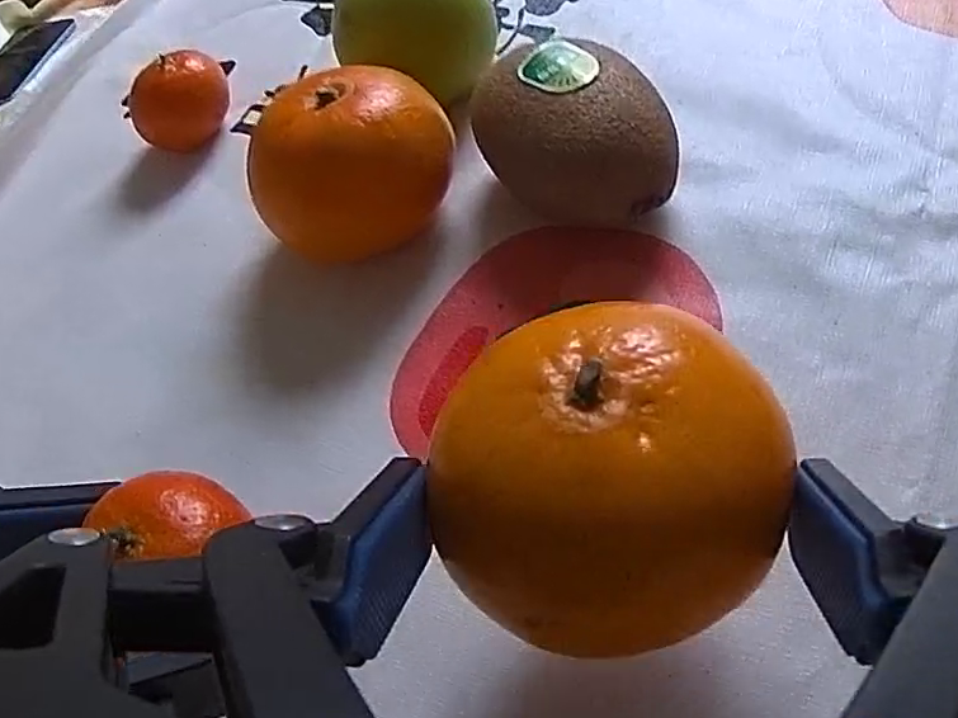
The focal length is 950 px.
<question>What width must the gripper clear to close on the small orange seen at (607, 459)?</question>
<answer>Somewhere near 2.0 inches.</answer>
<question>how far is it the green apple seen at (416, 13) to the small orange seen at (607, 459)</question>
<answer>Roughly 7.8 inches in a straight line.</answer>
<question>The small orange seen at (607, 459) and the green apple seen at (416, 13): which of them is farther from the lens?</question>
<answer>The green apple is farther.</answer>
